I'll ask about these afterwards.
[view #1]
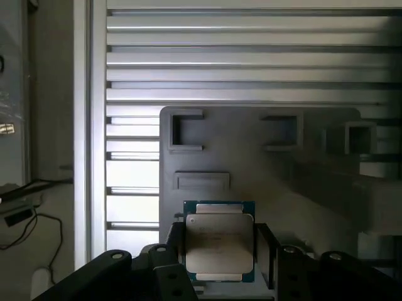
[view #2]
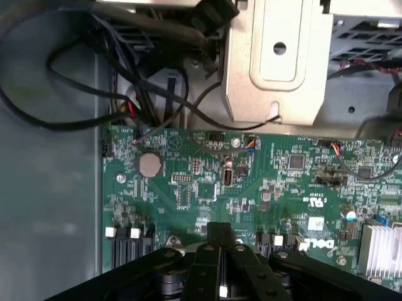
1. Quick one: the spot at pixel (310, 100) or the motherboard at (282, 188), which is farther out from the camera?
the motherboard at (282, 188)
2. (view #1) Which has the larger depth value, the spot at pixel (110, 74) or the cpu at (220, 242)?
the spot at pixel (110, 74)
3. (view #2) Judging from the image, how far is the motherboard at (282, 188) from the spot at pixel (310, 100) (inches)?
4.2 in
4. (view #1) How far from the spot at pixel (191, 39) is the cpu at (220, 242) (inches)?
8.7 in
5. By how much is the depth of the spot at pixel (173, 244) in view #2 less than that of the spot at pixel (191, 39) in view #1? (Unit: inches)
2.2 in
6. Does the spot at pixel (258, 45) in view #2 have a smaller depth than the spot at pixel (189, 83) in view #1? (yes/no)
yes
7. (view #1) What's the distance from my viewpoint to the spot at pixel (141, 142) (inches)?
10.9 in
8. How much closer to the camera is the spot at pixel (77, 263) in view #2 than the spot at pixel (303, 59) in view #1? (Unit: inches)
3.5 in
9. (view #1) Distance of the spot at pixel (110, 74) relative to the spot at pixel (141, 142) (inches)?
3.3 in
